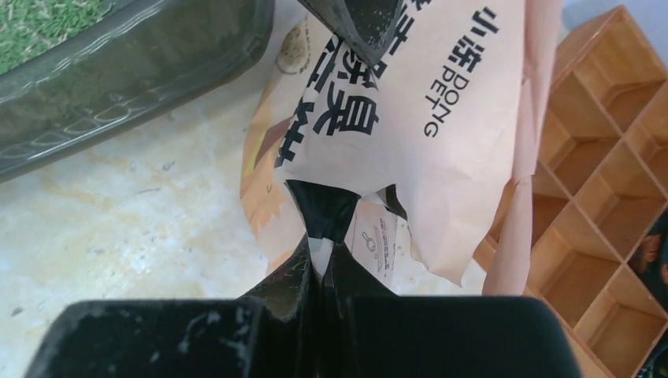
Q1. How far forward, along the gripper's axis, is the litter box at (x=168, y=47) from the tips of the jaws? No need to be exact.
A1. Approx. 4 inches.

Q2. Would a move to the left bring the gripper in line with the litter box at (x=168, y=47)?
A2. yes

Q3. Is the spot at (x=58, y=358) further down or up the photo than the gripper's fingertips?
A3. Down.

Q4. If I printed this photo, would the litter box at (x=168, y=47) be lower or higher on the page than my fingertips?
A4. Higher.

